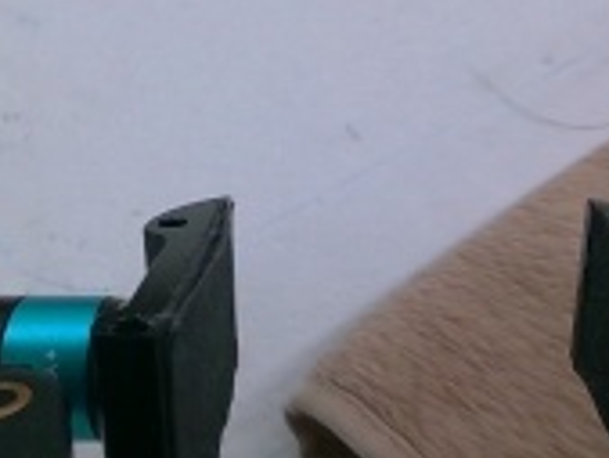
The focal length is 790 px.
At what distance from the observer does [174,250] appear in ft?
0.300

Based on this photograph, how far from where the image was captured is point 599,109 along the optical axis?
21.5cm

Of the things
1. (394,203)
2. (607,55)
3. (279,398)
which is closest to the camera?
(279,398)

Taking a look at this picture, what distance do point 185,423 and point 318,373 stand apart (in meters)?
0.077

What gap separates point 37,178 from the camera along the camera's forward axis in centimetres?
19.0

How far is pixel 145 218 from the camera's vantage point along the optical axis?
186 millimetres

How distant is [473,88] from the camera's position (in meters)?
0.216

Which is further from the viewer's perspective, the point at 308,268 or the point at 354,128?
the point at 354,128

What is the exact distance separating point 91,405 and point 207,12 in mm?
167

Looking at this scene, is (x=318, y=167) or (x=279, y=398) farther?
(x=318, y=167)

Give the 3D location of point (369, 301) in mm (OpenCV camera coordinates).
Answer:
(15, 16, 178)

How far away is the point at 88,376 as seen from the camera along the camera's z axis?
0.078 meters

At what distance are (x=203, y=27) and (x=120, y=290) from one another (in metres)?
0.086

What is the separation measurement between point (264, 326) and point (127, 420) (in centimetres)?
9.7

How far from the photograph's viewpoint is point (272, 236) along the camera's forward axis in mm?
186

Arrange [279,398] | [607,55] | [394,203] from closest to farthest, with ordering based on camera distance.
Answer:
[279,398] < [394,203] < [607,55]

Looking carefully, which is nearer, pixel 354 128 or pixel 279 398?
pixel 279 398

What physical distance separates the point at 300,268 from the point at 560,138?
0.270 ft

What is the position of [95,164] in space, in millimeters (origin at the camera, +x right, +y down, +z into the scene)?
(-51, -16, 193)

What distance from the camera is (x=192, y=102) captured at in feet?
0.678

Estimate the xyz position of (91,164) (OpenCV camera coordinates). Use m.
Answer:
(-0.052, -0.016, 0.193)

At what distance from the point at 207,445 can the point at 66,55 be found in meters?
0.153

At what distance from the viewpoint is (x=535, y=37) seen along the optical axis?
0.229 meters
